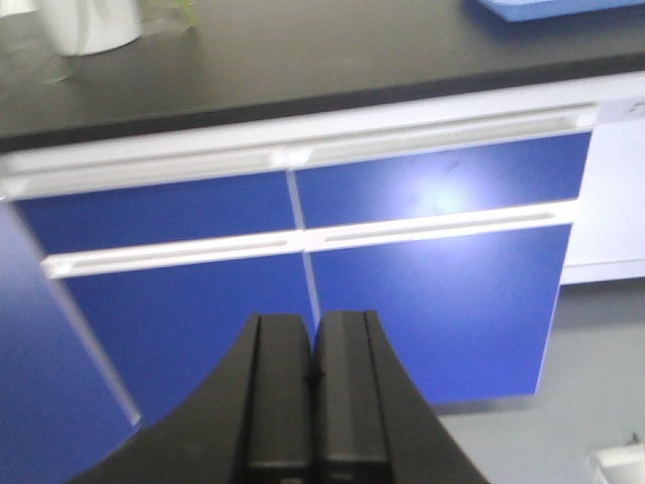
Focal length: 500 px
Query: Estimate how far from the lens the point at (x=498, y=262) is. Use cm.
Result: The point at (x=498, y=262) sits about 75.3 centimeters away.
Query: Camera distance of the point at (x=579, y=236)? Use cm.
Result: It's roughly 123.6 centimeters from the lens.
Query: I want to know how far the point at (x=579, y=236) is from the point at (x=155, y=146). Use cm.
Result: Looks like 107.1 centimeters.
